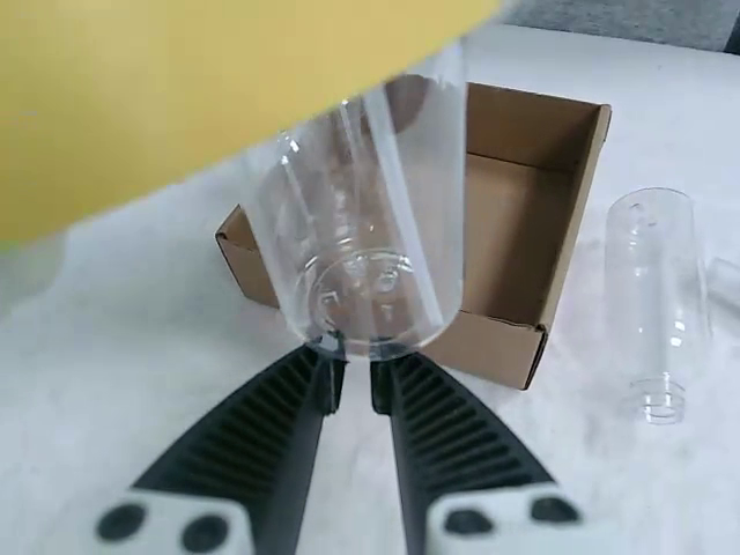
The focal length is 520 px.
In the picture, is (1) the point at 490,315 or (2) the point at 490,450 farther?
(1) the point at 490,315

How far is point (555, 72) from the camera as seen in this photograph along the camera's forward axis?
46.8 centimetres

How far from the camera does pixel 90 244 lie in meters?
0.353

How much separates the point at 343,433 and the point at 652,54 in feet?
1.444

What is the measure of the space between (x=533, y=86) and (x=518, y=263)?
0.209 metres

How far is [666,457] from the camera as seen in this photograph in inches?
9.55

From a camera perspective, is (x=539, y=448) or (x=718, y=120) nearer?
(x=539, y=448)

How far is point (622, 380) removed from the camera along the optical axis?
0.269m

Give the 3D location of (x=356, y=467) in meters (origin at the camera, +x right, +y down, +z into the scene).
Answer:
(-0.011, 0.087, 0.240)

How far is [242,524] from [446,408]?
4.6cm

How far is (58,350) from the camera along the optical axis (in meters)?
0.294

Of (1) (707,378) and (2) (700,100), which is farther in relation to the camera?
(2) (700,100)

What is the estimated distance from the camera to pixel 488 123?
0.357m

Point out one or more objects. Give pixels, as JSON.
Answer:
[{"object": "uncapped bottle", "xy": [659, 290]}]

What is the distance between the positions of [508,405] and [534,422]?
1.5cm

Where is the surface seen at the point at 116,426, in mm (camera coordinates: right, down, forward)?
(-133, 75, 264)

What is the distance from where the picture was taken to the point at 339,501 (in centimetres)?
23.0

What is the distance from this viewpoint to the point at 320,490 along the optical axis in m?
0.234
